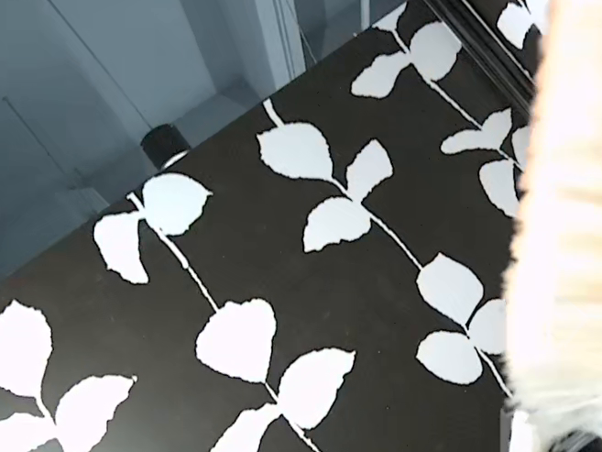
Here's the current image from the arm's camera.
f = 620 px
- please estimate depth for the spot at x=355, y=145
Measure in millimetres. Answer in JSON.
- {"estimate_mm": 843}
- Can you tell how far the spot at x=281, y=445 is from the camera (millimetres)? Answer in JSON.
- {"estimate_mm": 742}
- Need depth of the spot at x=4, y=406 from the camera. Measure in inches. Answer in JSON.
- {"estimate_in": 31.3}
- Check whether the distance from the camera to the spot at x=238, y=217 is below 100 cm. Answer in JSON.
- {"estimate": true}
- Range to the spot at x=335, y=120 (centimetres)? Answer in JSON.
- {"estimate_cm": 85.7}
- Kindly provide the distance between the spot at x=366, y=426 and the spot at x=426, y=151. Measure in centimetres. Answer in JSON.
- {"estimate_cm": 34.4}
